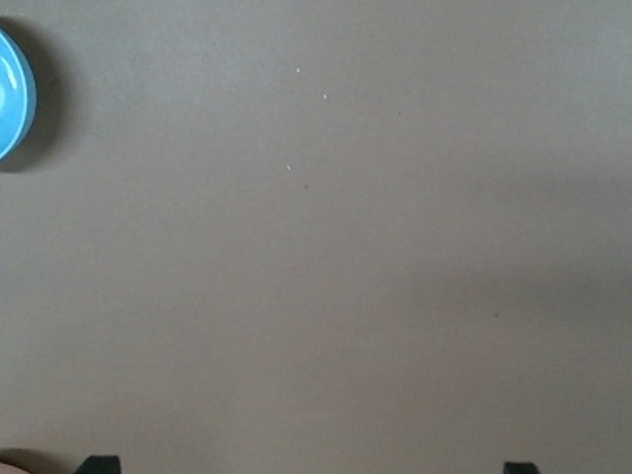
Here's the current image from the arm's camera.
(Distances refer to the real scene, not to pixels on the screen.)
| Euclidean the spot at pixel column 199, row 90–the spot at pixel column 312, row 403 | 31.4 centimetres |
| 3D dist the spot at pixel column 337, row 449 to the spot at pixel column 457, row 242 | 24.0 centimetres |
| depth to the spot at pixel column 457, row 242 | 59.3 centimetres |
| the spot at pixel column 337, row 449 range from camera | 64.3 centimetres |
